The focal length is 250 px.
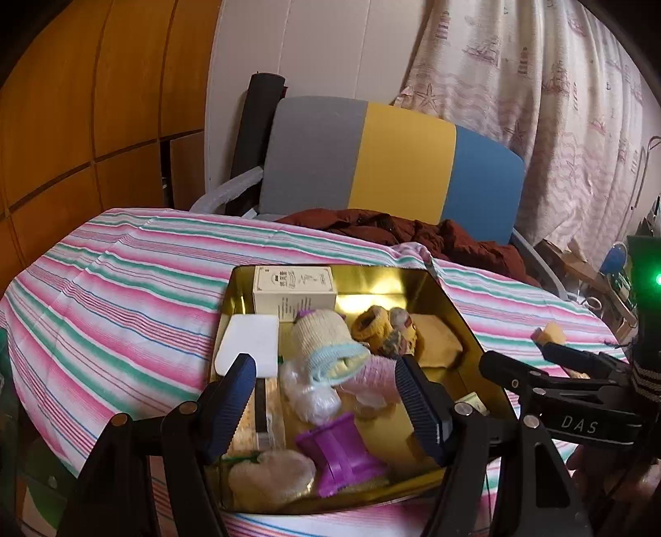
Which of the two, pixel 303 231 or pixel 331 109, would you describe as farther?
pixel 331 109

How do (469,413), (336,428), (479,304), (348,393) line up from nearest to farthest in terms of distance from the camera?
(469,413)
(336,428)
(348,393)
(479,304)

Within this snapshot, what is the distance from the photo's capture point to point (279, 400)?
20.9 centimetres

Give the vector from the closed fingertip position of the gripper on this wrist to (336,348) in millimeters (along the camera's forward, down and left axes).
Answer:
(75, 14, -10)

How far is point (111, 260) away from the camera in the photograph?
14.55 inches

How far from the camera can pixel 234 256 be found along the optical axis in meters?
0.424

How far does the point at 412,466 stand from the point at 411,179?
96.0cm

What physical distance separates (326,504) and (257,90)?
53.10 inches

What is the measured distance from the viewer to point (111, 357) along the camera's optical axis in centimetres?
22.6

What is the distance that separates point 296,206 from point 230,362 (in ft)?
2.989

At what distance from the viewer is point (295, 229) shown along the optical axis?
526mm

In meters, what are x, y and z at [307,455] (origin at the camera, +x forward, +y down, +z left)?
(0.174, 0.134, 0.014)

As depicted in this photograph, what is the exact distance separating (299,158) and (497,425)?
1.059 metres

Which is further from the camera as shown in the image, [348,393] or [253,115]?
[253,115]

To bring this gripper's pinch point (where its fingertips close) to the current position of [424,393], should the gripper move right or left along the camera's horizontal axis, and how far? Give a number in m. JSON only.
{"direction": "right", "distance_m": 0.038}

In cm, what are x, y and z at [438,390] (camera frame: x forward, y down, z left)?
(8.7, 4.0, -4.4)

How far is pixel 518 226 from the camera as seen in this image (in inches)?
37.21

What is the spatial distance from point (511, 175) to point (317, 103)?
894mm

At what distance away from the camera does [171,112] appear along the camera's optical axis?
0.810 m

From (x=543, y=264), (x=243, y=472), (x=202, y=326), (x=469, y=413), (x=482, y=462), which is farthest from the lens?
(x=543, y=264)

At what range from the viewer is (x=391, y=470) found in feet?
0.611

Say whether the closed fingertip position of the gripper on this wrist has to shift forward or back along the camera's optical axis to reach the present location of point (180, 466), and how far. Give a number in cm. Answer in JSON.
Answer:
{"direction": "back", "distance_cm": 8.1}

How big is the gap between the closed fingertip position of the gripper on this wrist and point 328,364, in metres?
0.075

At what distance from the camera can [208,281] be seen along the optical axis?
36.3 centimetres

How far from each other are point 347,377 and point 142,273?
0.376 meters

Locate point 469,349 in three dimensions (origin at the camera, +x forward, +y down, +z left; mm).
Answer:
(264, 72, -173)

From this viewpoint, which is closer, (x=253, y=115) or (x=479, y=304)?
(x=479, y=304)
